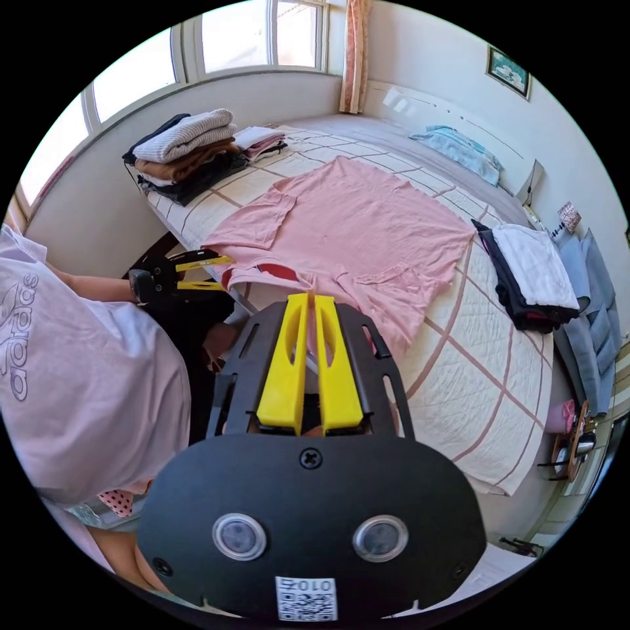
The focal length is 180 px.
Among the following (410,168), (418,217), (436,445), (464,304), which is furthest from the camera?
(410,168)

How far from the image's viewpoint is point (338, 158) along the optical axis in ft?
2.03

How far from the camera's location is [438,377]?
29.5cm

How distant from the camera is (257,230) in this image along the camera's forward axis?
42.5cm

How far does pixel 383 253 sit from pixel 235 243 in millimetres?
365

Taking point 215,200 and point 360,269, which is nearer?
point 360,269

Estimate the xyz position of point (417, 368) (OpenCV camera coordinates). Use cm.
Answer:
(19.4, 9.0, 30.7)

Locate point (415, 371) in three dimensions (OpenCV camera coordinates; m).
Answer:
(0.191, 0.096, 0.305)

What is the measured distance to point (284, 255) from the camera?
0.40 metres

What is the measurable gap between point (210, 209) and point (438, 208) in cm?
80.0

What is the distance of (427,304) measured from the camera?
34.3 cm

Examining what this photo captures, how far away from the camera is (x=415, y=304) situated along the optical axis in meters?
0.34

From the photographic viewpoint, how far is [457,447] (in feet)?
0.83

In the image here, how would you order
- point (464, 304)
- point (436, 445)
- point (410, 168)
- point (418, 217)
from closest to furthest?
1. point (436, 445)
2. point (464, 304)
3. point (418, 217)
4. point (410, 168)

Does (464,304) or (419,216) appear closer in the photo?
(464,304)

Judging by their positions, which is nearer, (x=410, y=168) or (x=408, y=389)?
(x=408, y=389)

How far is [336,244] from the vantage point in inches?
15.98

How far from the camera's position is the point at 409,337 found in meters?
0.32

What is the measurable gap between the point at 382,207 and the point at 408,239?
0.15 m

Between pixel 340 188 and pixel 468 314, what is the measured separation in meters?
0.53

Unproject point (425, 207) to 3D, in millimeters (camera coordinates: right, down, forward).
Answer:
(391, -394, 499)

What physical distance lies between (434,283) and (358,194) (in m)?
0.37

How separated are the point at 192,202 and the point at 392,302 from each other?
0.75 metres
